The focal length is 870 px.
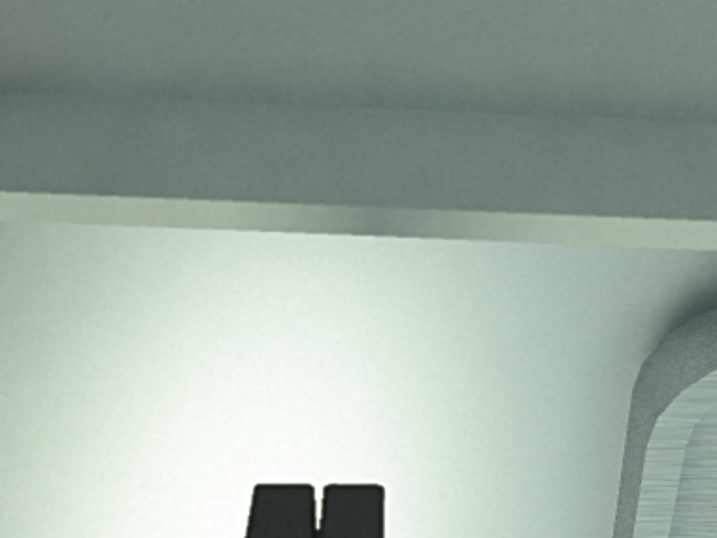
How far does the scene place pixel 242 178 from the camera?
0.12m

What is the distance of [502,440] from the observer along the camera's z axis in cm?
18.5

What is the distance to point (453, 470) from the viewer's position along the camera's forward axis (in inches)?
7.56

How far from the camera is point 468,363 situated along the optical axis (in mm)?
172

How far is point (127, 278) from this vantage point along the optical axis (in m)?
0.16

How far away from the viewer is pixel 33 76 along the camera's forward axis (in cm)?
13.6

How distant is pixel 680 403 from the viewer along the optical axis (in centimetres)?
15.6

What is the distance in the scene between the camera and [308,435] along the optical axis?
187 mm
